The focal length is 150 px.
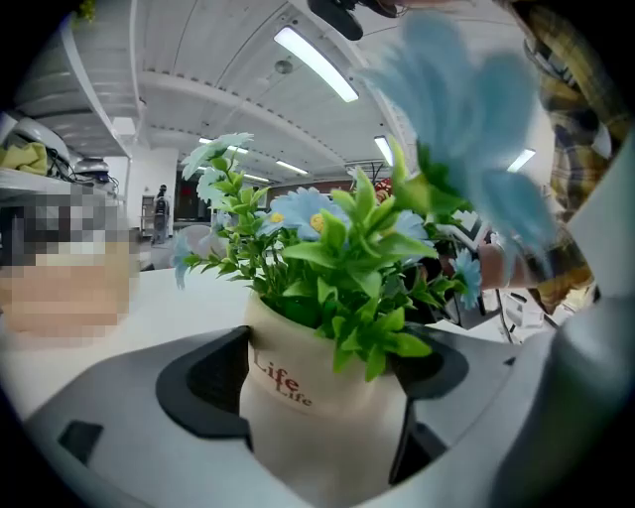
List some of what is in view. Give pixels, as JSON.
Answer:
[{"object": "cream flower pot", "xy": [318, 408]}]

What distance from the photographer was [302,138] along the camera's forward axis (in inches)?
111.89

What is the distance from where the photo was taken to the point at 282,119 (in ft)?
7.661

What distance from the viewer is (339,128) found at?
2549 mm

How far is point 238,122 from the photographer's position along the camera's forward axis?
2385mm

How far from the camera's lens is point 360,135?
2673 millimetres
